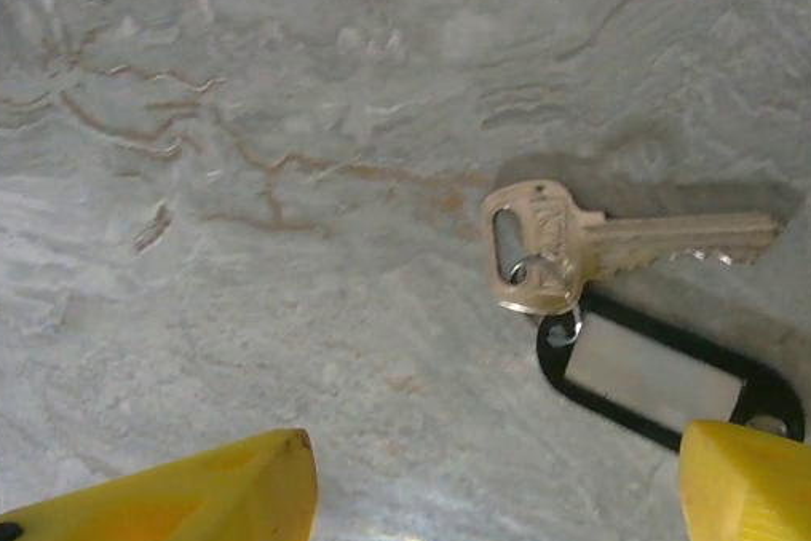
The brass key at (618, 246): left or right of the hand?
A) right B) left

A

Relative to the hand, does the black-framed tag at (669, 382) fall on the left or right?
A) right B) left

A

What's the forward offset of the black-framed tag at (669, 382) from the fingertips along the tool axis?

1.9 cm

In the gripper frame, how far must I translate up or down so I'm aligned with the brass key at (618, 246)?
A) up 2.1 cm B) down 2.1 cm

A

